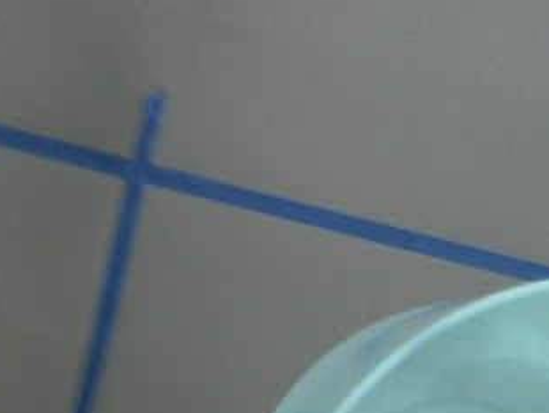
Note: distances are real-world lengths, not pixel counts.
The estimated distance from pixel x=101, y=62 to pixel x=374, y=288 is 17.2 cm.
Along the camera's viewing axis, pixel x=169, y=178 is 39.6 cm out.
Looking through the camera, pixel x=71, y=85 is about 38.9 cm away.
